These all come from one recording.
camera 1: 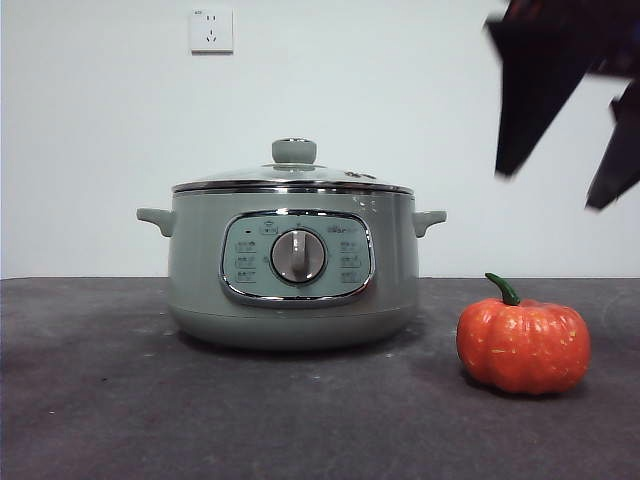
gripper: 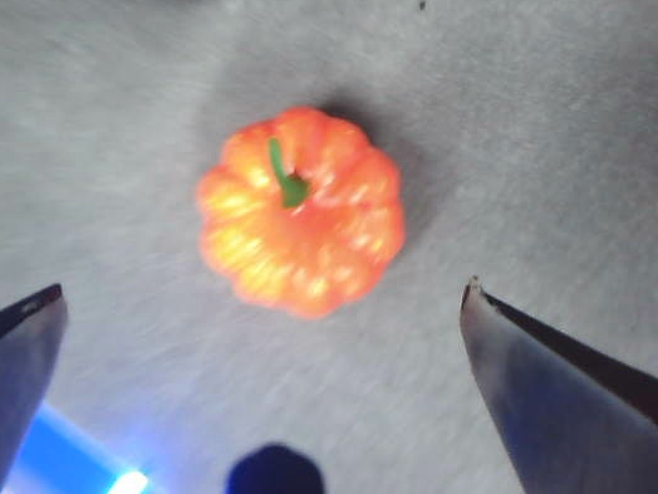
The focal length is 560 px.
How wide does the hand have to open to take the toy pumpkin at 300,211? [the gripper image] about 81 millimeters
